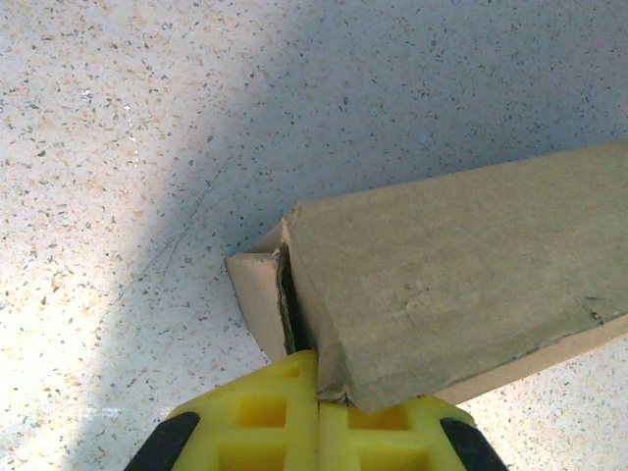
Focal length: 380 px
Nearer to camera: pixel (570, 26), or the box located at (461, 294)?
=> The box located at (461, 294) is in front.
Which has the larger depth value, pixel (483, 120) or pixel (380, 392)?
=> The farther one is pixel (483, 120).
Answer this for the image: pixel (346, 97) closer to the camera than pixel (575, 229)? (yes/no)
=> no
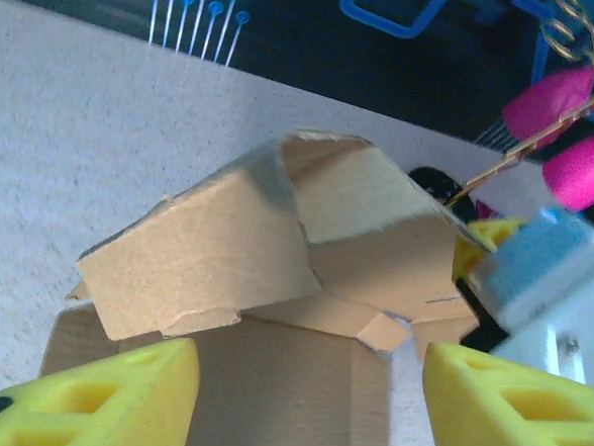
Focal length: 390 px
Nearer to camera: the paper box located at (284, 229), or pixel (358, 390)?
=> The paper box located at (284, 229) is in front.
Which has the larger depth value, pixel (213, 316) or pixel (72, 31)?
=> The farther one is pixel (72, 31).
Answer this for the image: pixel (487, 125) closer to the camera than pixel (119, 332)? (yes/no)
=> no
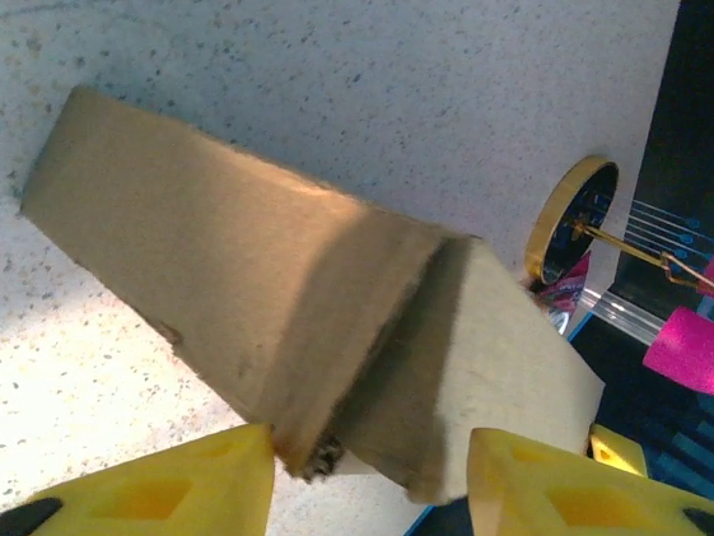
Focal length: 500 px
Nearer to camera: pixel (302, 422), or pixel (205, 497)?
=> Pixel (205, 497) is in front.
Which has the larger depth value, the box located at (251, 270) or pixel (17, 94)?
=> The farther one is pixel (17, 94).
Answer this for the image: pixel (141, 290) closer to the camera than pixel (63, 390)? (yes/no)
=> yes
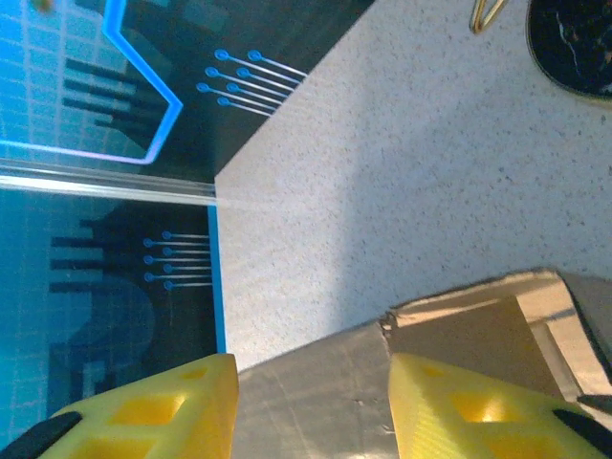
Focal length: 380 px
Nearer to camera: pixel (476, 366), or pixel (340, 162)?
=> Pixel (476, 366) is in front.
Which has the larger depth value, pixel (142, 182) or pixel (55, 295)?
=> The farther one is pixel (142, 182).
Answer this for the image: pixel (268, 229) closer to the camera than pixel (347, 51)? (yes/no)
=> no
